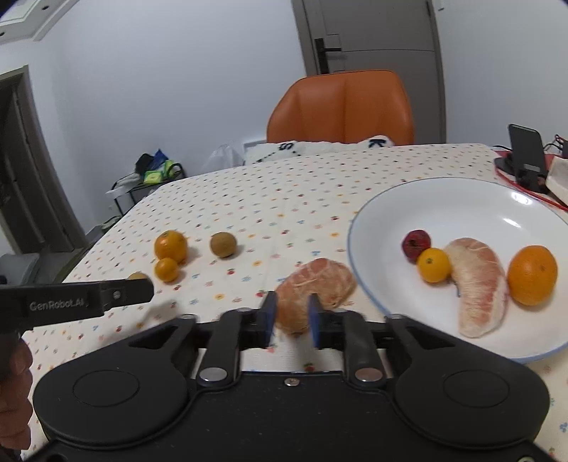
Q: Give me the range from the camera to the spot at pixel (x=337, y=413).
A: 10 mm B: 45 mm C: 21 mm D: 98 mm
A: B
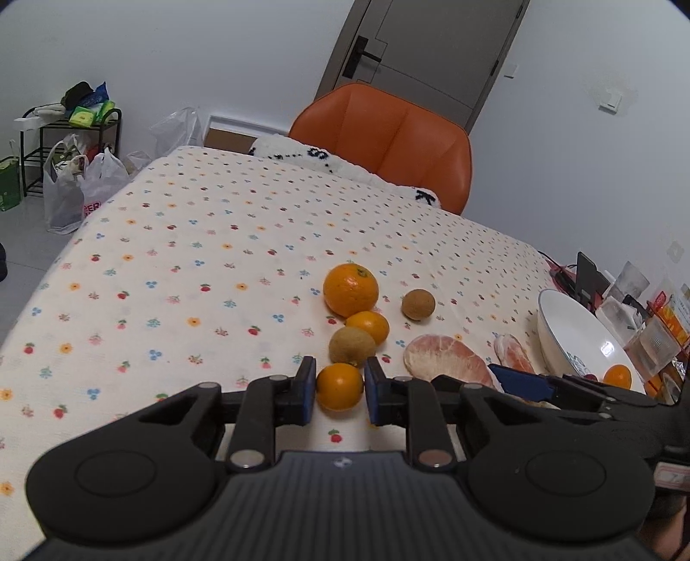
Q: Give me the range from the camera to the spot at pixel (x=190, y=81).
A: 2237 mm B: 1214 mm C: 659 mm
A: B
